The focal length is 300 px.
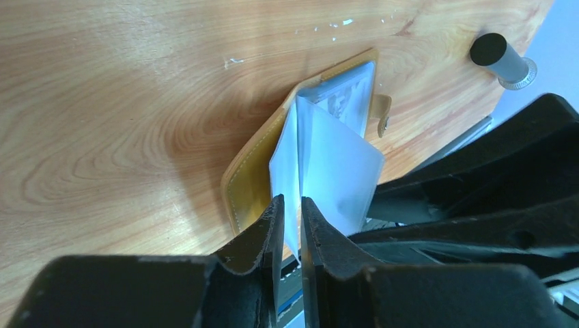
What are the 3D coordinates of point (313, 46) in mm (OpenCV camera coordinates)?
(10, -68, 166)

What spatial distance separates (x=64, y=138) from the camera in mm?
104

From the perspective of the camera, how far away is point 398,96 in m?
0.28

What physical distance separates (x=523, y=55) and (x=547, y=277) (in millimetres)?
618

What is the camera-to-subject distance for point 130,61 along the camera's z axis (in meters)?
0.11

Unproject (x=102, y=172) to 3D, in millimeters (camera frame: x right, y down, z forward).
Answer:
(-79, 2, 120)

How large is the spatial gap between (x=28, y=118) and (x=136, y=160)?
0.131 ft

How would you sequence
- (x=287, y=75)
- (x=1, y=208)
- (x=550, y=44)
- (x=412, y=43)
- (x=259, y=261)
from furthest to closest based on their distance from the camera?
(x=550, y=44) > (x=412, y=43) > (x=287, y=75) > (x=1, y=208) > (x=259, y=261)

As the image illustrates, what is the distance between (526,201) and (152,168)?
185mm

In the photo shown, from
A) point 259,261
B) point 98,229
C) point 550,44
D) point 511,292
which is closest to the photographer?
point 511,292

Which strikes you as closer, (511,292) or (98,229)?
(511,292)

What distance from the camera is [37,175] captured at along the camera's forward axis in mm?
104

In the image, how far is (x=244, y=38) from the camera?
133 millimetres

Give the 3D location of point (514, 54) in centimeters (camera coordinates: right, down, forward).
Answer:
(26.9, -13.8, 35.7)

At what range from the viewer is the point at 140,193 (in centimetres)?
13.7

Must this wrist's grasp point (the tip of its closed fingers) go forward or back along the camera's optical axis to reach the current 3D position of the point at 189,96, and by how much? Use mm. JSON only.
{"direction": "back", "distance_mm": 20}

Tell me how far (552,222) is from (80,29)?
0.614ft

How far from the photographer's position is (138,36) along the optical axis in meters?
0.10

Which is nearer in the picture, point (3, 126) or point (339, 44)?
point (3, 126)

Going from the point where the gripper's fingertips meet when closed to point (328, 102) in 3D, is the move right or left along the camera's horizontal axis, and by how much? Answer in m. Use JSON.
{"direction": "right", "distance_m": 0.021}

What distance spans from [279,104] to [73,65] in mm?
99

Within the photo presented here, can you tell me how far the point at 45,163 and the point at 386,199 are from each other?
0.519 feet

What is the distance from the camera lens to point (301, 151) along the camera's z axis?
169 millimetres

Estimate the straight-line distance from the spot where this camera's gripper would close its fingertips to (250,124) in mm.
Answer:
49

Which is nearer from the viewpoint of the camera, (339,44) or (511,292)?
(511,292)

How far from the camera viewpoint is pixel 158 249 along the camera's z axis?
0.537 feet

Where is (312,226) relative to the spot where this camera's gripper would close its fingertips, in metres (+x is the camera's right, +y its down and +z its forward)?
(0.007, 0.003, -0.048)
